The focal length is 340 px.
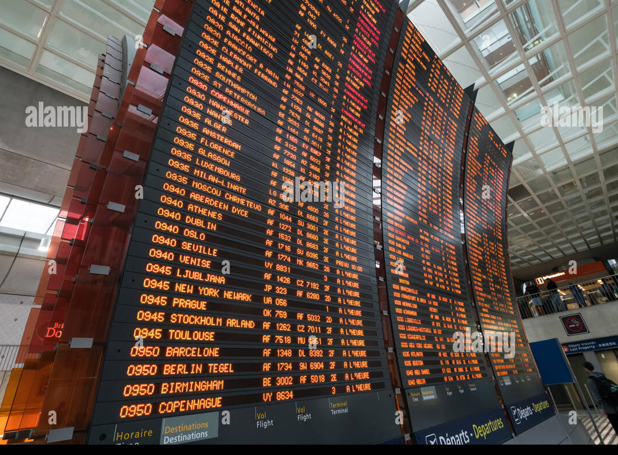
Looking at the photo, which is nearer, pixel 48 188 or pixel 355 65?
pixel 355 65

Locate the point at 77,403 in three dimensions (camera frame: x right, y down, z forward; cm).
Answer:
(-132, 100, 197)

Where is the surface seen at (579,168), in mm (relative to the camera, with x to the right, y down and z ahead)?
(13266, -2908, 16322)

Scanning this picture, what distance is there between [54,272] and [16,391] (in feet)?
2.83

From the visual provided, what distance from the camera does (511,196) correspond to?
17.6 m

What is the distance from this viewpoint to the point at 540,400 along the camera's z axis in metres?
6.99

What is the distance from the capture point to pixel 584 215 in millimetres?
21332

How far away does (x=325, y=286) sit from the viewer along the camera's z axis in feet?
11.9

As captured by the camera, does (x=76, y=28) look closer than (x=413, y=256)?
No

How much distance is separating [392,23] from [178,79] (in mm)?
4235

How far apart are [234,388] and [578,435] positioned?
781 cm

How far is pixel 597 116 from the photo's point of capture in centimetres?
1322

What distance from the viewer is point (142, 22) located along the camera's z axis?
7.67 m

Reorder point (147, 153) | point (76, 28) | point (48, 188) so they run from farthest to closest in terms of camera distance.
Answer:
point (48, 188), point (76, 28), point (147, 153)

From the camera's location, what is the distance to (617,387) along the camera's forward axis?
6995 mm

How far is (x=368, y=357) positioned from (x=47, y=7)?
9334 millimetres

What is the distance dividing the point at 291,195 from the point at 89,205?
1793 millimetres

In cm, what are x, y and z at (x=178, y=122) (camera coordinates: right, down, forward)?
(-109, -88, 282)

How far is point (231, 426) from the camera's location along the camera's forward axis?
7.91 ft

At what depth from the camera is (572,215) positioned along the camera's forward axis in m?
20.8

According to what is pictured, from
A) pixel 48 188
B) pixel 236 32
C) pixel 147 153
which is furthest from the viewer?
pixel 48 188

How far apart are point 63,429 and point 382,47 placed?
5.81m

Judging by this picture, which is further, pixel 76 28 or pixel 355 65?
pixel 76 28
